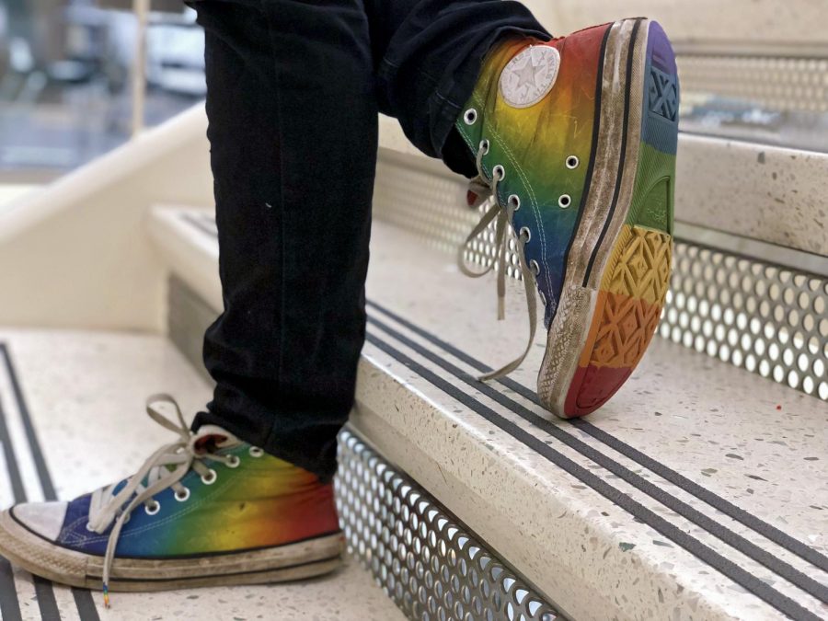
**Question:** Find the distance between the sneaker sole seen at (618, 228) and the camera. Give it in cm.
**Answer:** 99.6 cm

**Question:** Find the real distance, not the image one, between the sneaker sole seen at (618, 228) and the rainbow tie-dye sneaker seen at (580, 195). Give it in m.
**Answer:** 0.038 m

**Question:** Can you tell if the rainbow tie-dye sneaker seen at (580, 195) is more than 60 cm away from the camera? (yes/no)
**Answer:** Yes

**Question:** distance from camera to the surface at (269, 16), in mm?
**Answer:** 1068 mm

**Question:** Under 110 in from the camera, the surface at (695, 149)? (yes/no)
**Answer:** Yes

